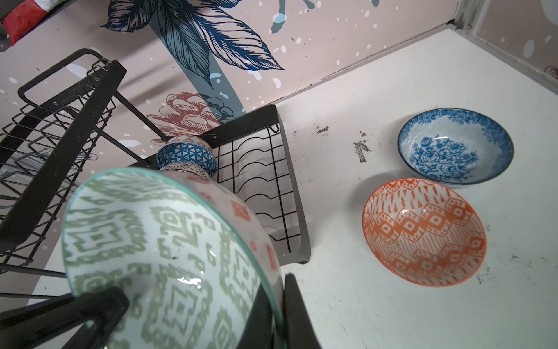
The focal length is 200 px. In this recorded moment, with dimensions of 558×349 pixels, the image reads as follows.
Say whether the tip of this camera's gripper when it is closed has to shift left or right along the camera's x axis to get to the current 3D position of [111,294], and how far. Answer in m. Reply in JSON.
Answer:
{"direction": "left", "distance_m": 0.092}

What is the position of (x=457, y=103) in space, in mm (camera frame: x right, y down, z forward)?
(314, -112, 343)

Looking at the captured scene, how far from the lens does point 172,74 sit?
1.559 ft

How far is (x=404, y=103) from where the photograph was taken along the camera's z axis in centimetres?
37.9

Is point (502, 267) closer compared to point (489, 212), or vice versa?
point (502, 267)

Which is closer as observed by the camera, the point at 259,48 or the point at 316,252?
the point at 316,252

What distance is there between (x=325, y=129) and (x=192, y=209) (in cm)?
34.9

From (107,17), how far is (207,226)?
19.57 inches

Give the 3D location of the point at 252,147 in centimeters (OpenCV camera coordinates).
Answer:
(-5.5, -5.1, 43.2)

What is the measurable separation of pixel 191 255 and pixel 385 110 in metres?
0.407

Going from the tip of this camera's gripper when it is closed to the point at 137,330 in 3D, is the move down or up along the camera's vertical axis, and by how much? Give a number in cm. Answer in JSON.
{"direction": "down", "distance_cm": 4.0}

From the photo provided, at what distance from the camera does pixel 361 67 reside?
46.9cm

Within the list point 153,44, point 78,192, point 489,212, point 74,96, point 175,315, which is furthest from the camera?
point 153,44

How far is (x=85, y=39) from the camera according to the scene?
1.312ft

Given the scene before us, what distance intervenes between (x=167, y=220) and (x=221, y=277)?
0.049 meters

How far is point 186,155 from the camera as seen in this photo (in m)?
0.381

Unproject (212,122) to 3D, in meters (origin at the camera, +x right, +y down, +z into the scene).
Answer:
(-0.194, -0.139, 0.583)

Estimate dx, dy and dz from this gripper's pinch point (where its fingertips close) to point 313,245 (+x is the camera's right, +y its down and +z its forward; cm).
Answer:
(5.6, 5.8, 21.3)

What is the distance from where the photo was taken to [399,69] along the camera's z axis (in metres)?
0.427

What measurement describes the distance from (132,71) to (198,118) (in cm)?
17.3

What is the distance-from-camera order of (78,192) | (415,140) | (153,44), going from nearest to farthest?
(78,192) < (415,140) < (153,44)

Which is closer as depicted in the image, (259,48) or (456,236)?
(456,236)

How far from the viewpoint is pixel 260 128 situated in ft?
1.470

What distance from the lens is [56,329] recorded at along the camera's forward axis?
0.092m

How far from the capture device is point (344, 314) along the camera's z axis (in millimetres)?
252

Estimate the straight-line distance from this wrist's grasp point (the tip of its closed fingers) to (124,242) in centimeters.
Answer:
9.5

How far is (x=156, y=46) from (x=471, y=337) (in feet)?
2.200
